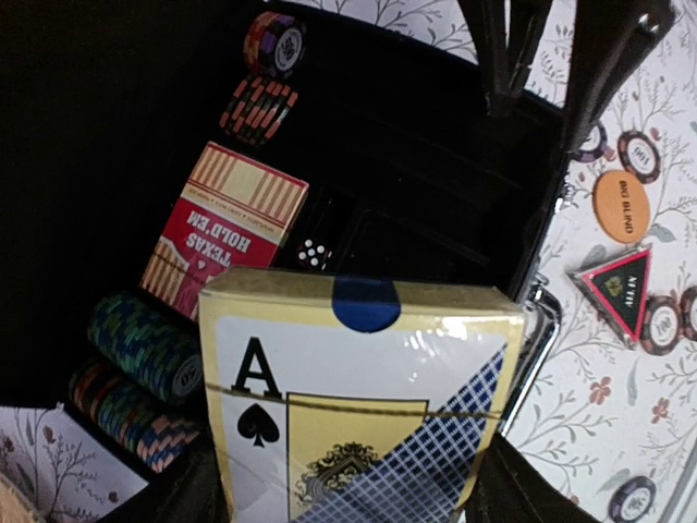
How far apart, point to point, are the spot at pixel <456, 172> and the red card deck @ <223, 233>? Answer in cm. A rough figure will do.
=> ~13 cm.
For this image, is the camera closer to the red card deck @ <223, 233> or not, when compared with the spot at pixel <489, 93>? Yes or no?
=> No.
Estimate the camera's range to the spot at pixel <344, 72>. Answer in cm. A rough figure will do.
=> ~21 cm.
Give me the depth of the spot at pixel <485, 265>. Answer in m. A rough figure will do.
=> ~0.18 m.
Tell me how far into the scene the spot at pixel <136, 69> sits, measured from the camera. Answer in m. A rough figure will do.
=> ~0.17 m.
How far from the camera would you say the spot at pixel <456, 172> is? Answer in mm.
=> ~192 mm.
